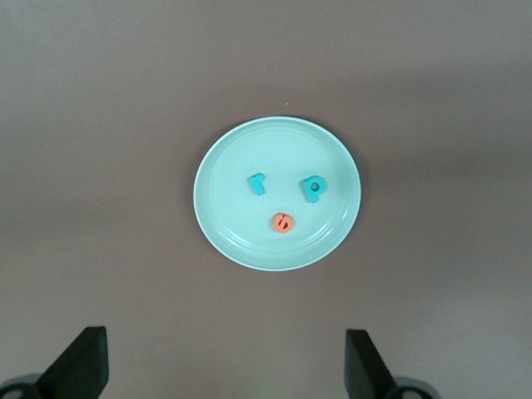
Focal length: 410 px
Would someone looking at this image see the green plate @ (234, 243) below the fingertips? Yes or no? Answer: no
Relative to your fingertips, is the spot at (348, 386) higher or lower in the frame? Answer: lower
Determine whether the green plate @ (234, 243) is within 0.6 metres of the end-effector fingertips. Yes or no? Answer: yes
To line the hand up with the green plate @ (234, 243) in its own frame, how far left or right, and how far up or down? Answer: 0.015 metres left; 0.048 metres down
